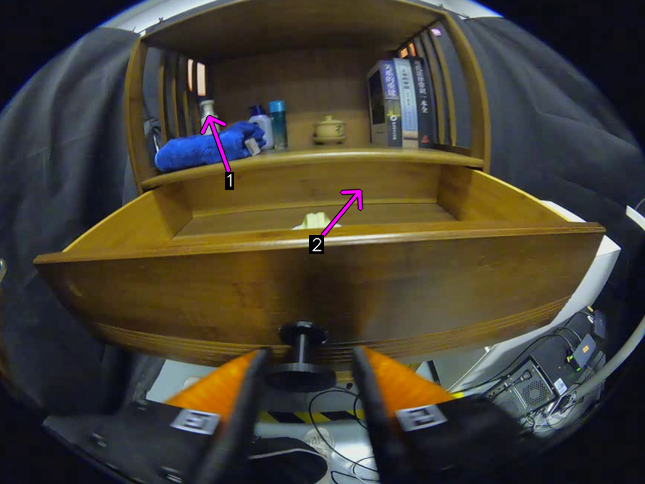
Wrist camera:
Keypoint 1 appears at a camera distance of 505 mm.
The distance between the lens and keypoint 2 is 455 mm.
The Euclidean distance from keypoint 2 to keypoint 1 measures 446 mm.
